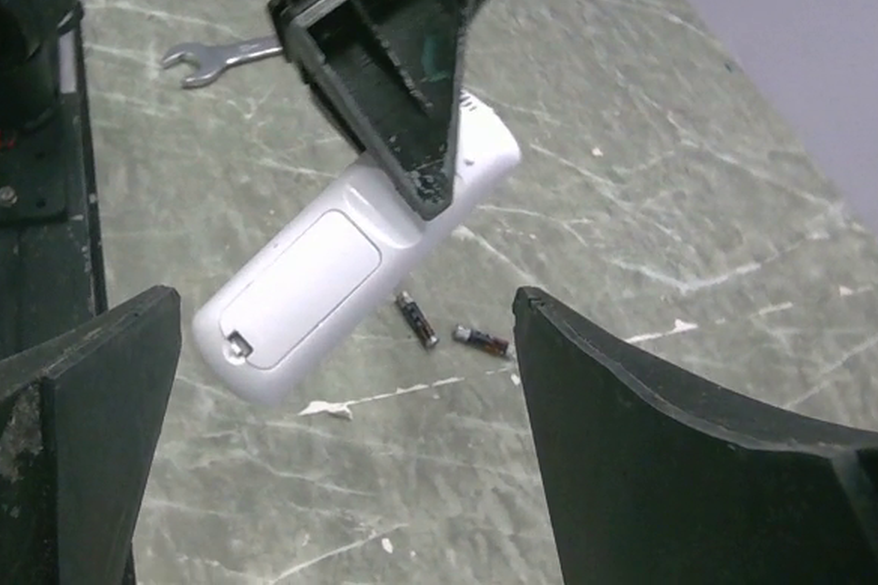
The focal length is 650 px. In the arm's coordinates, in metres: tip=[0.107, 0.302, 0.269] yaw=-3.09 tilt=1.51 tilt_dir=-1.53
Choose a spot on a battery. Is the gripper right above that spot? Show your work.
Battery: pixel (406, 306)
Where the gripper would land: (246, 535)
Gap right in the picture: about 0.093 m
Gap up in the picture: about 0.150 m
Picture right, in the arm's axes = (cos(yaw), sin(yaw)) = (cos(-3.09), sin(-3.09)) = (-0.999, -0.052)
Picture up, in the arm's axes = (-sin(yaw), cos(yaw)) = (0.052, -0.999)
Move = gap right * picture right + gap up * picture up = 0.093 * (-0.999, -0.052) + 0.150 * (0.052, -0.999) = (-0.085, -0.155) m
New position = tip + move = (0.107, 0.302) + (-0.085, -0.155) = (0.022, 0.147) m
Distance to move = sqrt((-0.085)^2 + (-0.155)^2) = 0.177 m
Lined up (within 0.02 m)? 0.177 >= 0.02, so no
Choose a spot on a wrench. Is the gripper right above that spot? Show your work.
Wrench: pixel (212, 59)
Where the gripper would land: (246, 535)
Gap right in the picture: about -0.071 m
Gap up in the picture: about 0.359 m
Picture right, in the arm's axes = (cos(yaw), sin(yaw)) = (cos(-3.09), sin(-3.09)) = (-0.999, -0.052)
Picture up, in the arm's axes = (-sin(yaw), cos(yaw)) = (0.052, -0.999)
Move = gap right * picture right + gap up * picture up = -0.071 * (-0.999, -0.052) + 0.359 * (0.052, -0.999) = (0.090, -0.355) m
New position = tip + move = (0.107, 0.302) + (0.090, -0.355) = (0.197, -0.053) m
Distance to move = sqrt(0.090^2 + (-0.355)^2) = 0.366 m
Lined up (within 0.02 m)? 0.366 >= 0.02, so no
